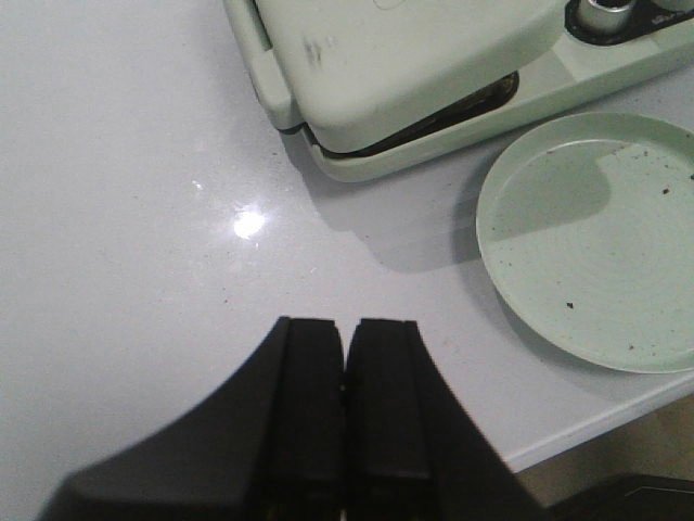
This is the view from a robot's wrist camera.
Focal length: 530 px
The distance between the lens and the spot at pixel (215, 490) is 6.2 centimetres.
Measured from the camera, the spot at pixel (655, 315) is 33.5 centimetres away.
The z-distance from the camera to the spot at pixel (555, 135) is 38.7 centimetres.
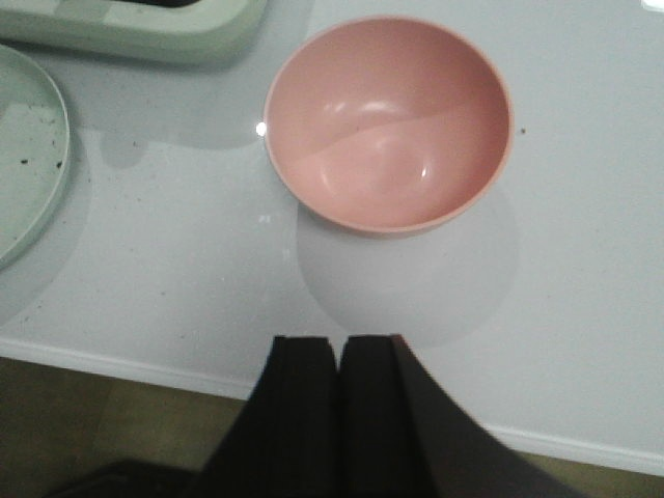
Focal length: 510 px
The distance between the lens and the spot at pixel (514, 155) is 33.6 centimetres.
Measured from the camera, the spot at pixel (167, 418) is 85.2 centimetres away.
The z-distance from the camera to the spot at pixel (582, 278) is 30.4 centimetres.
